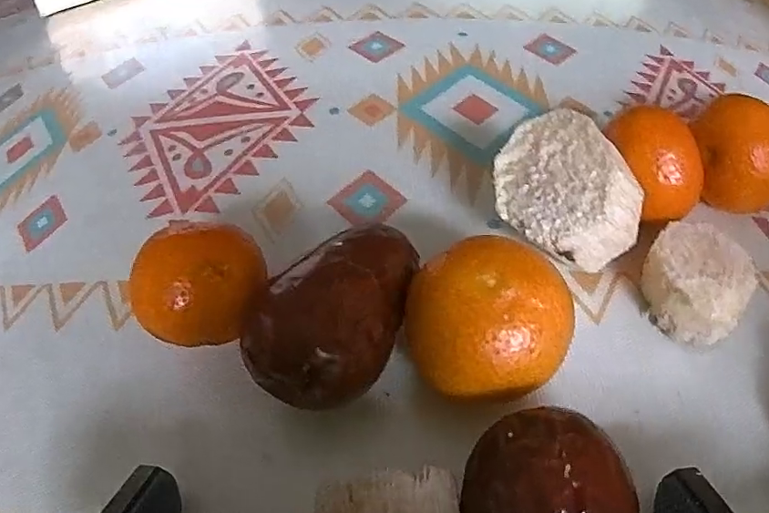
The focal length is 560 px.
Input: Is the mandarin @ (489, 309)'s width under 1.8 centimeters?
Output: No
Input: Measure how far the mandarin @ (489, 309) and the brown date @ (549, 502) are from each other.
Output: As the crow flies, the mandarin @ (489, 309) to the brown date @ (549, 502) is 3.8 centimeters.
